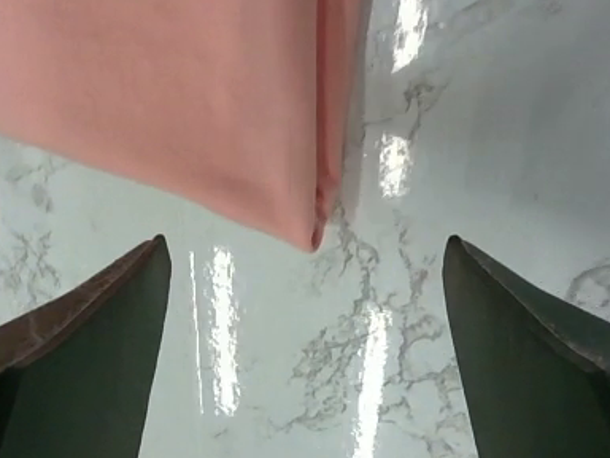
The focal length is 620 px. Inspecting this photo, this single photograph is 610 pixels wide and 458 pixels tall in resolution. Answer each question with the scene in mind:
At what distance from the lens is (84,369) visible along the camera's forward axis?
0.10 m

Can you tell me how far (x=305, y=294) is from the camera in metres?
0.22

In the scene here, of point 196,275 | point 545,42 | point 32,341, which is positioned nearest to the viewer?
point 32,341

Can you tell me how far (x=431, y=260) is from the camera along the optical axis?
0.606 ft

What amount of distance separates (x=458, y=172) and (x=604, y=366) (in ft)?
0.32

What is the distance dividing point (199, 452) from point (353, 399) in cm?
10.4

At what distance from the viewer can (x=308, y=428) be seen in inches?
9.79

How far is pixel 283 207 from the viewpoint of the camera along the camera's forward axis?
0.19m

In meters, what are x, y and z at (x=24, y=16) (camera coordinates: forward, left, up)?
(0.200, 0.093, 0.070)

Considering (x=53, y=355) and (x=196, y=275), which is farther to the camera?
(x=196, y=275)

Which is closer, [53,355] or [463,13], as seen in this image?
[53,355]

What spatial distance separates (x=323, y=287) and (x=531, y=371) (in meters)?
0.12

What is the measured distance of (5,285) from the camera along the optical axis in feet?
1.05

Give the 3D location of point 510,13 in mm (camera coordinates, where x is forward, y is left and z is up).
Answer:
(141, -49, 51)

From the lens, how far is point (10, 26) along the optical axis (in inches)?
8.07

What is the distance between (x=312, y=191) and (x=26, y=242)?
17.3cm

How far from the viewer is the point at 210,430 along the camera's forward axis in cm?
28.3

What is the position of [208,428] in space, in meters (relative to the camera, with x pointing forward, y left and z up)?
(0.284, 0.042, -0.087)

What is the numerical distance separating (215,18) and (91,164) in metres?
0.08

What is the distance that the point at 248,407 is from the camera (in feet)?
0.86

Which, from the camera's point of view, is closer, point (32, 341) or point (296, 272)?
point (32, 341)

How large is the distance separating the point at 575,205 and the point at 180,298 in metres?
0.16

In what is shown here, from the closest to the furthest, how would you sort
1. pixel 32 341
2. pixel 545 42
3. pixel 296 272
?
pixel 32 341 → pixel 545 42 → pixel 296 272
